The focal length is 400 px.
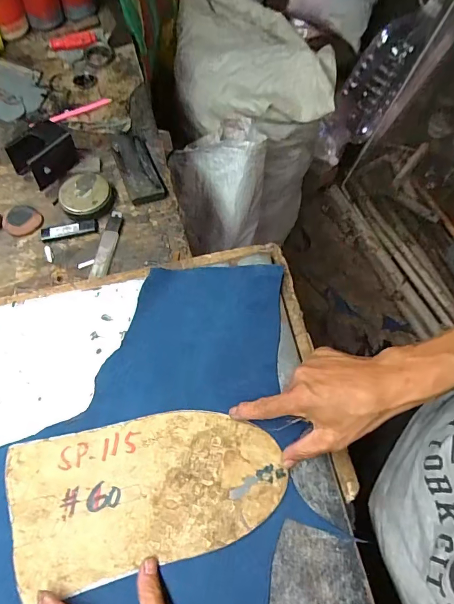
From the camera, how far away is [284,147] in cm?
113.4

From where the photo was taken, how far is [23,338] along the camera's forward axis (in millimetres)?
472

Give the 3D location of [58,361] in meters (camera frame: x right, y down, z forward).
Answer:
(-0.202, 0.072, 0.459)

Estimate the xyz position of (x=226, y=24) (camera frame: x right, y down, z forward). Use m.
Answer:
(-0.011, -0.712, 1.127)

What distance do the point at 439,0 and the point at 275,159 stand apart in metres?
0.752

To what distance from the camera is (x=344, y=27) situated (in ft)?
5.169

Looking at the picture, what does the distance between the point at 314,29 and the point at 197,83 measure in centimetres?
85.9

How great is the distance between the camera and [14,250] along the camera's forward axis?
56.1cm

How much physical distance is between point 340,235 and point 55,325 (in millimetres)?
1428

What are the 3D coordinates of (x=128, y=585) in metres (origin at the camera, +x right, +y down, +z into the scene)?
(-0.093, 0.269, 0.351)

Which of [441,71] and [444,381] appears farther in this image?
[441,71]

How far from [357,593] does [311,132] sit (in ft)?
3.376

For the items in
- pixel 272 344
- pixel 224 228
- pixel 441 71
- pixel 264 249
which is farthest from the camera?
pixel 441 71

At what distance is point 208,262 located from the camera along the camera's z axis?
1.728 ft

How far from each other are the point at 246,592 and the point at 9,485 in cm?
26.0

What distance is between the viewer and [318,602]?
362 mm

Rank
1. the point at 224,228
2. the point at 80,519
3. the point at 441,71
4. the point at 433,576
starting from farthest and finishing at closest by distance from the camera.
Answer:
the point at 441,71 > the point at 224,228 > the point at 80,519 > the point at 433,576

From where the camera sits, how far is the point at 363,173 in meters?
1.740

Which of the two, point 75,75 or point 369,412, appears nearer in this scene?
point 369,412

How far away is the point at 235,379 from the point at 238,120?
2.375 ft

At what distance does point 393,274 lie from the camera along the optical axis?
1.622 m

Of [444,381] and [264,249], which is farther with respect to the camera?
[264,249]

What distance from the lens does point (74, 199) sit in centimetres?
58.6
